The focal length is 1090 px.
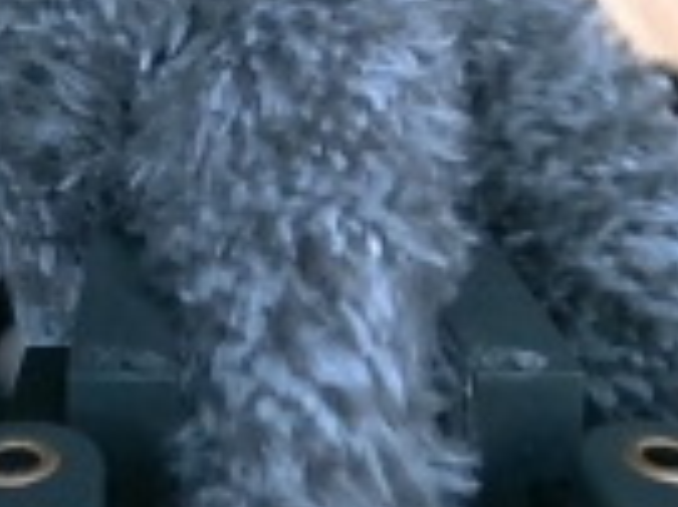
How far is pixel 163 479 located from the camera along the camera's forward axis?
0.080m

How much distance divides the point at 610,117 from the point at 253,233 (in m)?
0.038

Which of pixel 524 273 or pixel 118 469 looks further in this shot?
pixel 524 273

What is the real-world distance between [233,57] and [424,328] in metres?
0.027

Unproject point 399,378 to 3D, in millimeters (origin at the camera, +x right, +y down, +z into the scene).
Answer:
(4, 9, 80)

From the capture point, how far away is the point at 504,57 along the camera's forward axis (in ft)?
0.343

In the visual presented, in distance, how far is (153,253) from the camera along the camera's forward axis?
0.088 m

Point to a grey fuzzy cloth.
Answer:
[233,77]

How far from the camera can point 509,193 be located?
10.2 centimetres

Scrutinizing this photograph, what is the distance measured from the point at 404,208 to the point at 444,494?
22mm

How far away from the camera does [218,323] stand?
8.2 cm

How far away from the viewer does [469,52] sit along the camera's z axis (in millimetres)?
106

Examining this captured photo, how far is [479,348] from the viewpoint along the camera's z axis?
82mm

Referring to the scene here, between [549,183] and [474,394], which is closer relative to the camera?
[474,394]

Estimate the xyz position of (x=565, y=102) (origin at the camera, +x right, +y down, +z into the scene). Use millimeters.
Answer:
(20, -14, 103)

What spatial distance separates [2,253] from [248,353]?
1.20 inches

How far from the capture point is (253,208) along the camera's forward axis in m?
0.085
